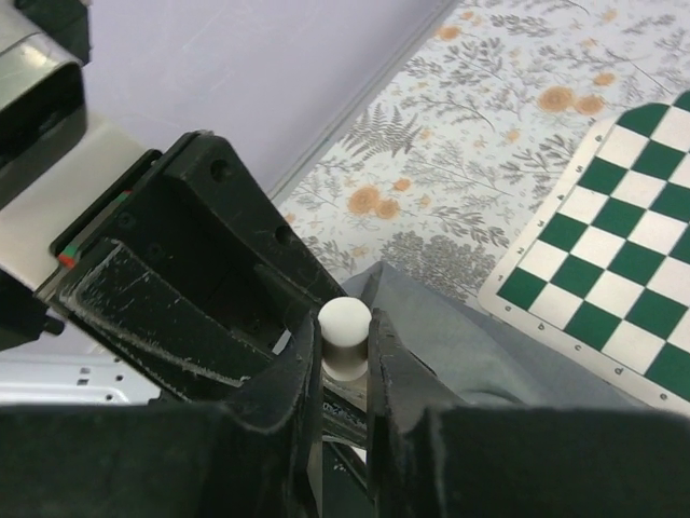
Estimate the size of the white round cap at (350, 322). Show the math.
Actual size ≈ 1.4 cm
Opposite edges: (319, 322), (370, 322)
Size in pixels = 370 - 319 = 51 px
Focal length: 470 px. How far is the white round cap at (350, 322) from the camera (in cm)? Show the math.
Depth = focal length * actual size / size in pixels = 470 * 1.4 / 51 = 12.9 cm
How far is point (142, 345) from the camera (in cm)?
13.8
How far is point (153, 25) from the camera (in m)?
0.56
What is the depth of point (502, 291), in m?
0.48
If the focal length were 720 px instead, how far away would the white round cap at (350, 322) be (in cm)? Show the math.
Depth = focal length * actual size / size in pixels = 720 * 1.4 / 51 = 19.8 cm
